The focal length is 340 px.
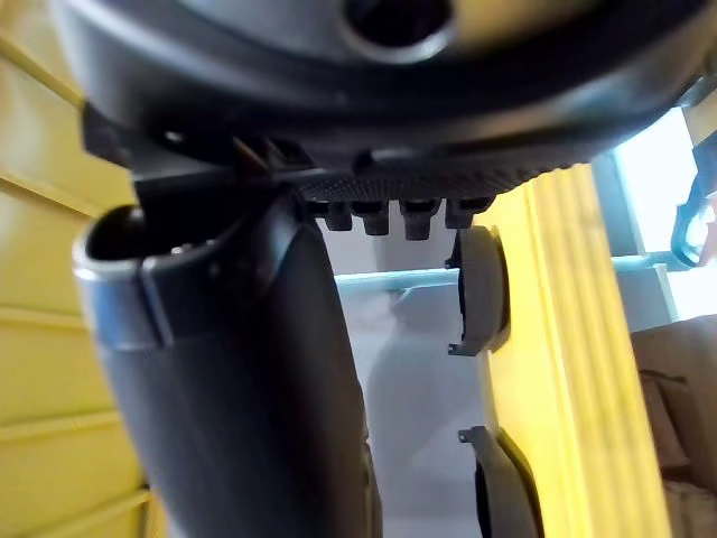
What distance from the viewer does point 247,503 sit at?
0.206 ft

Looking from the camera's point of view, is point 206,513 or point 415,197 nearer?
point 206,513

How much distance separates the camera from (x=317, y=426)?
0.223 feet

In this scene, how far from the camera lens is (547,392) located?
20.6cm

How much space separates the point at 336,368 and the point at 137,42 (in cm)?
6.8

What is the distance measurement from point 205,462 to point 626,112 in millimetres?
91

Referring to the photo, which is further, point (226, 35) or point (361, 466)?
point (361, 466)

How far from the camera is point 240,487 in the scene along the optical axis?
0.062 meters

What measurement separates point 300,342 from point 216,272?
2.2 cm

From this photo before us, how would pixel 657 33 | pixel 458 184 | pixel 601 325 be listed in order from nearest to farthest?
pixel 657 33
pixel 458 184
pixel 601 325

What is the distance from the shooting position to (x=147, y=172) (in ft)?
0.193

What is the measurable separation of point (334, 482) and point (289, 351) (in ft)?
0.102

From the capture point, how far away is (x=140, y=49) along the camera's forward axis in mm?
50

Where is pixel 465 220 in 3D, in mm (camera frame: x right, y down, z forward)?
(35, -19, 116)

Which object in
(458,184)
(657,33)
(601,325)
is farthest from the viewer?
(601,325)

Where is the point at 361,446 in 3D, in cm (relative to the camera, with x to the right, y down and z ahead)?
(-0.1, 4.2, 8.4)

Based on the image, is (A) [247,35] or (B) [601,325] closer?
(A) [247,35]

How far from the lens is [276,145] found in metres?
0.059

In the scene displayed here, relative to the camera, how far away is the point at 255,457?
0.061 m

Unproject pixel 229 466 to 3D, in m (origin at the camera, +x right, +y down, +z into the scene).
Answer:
(-0.024, 0.034, 0.061)

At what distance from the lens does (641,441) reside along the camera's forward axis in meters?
0.176

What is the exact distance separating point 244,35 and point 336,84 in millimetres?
15
